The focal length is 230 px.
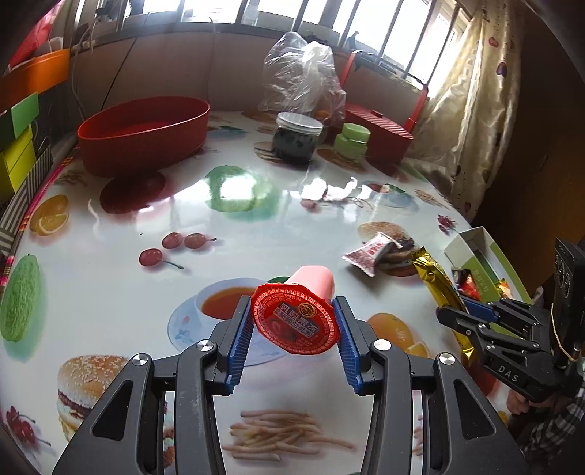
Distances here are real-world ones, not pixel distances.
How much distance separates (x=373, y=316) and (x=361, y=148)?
303mm

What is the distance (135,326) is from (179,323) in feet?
0.108

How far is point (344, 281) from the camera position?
194 millimetres

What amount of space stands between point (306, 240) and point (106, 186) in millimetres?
243

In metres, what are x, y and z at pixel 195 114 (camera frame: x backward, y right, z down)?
(-0.314, -0.163, -0.225)

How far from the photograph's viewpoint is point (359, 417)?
0.382 ft

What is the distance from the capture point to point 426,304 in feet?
0.652

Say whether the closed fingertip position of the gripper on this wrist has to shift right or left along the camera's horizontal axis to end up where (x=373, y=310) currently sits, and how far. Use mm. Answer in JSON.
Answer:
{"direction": "right", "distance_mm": 72}

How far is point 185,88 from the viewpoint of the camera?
36.9 centimetres

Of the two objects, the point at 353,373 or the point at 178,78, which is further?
the point at 178,78

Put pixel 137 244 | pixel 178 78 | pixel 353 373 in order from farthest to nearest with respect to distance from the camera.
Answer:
pixel 178 78 → pixel 137 244 → pixel 353 373

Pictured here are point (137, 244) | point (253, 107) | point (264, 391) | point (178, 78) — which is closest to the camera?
point (264, 391)

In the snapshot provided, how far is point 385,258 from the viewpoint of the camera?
22.7cm

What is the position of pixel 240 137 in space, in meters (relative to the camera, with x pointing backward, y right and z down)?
(-0.341, -0.084, -0.182)

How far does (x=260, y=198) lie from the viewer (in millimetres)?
240

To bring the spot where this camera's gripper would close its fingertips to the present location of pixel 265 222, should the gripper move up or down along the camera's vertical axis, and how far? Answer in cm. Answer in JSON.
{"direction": "up", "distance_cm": 5.7}

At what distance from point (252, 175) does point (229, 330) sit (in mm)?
218

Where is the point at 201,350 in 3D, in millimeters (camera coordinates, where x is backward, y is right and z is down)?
(-73, -33, 39)

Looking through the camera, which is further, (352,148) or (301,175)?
(352,148)

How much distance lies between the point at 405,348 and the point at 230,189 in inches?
9.32

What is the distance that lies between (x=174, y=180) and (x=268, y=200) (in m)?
0.112

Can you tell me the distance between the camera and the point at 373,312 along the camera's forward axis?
0.584 feet

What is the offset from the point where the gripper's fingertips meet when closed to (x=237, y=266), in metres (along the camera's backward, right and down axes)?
(-0.046, -0.042, -0.018)

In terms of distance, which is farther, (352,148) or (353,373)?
(352,148)

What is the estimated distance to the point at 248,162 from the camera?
0.937 ft

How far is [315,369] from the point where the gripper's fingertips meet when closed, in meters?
0.053

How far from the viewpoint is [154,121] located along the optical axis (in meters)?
0.316
